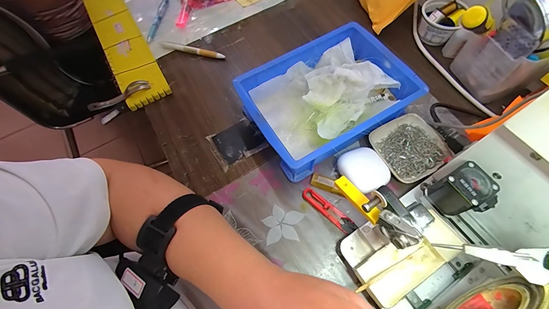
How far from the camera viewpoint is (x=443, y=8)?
0.491 m

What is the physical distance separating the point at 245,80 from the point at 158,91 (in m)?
0.184

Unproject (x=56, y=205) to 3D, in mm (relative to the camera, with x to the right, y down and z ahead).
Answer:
(-183, 43, 222)

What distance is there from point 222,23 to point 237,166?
1.131ft

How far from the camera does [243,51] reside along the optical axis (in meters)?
0.561

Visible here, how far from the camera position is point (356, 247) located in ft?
1.141

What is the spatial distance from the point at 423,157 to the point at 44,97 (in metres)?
0.973

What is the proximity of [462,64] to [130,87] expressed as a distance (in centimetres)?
59.3

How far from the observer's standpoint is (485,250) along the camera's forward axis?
0.206 m

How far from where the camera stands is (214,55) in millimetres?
526

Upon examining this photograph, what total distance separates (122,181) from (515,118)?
36.8cm

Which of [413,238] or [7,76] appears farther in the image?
[7,76]

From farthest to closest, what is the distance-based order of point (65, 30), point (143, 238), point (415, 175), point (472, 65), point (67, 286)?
1. point (65, 30)
2. point (472, 65)
3. point (415, 175)
4. point (143, 238)
5. point (67, 286)

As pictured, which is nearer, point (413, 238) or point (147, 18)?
point (413, 238)

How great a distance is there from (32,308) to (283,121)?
0.351 m

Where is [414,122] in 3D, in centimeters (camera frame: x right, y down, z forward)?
(22.6, -5.2, 43.0)

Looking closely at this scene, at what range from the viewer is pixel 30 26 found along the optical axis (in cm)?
69.6

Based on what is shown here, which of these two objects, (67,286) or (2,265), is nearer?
(2,265)

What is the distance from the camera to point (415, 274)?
32.9 cm

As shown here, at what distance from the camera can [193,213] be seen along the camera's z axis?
269mm

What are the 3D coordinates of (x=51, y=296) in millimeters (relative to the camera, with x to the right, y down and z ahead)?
(-161, 103, 192)

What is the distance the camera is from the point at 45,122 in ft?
2.716

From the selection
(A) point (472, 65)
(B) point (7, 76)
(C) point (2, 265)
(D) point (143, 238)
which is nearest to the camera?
(C) point (2, 265)
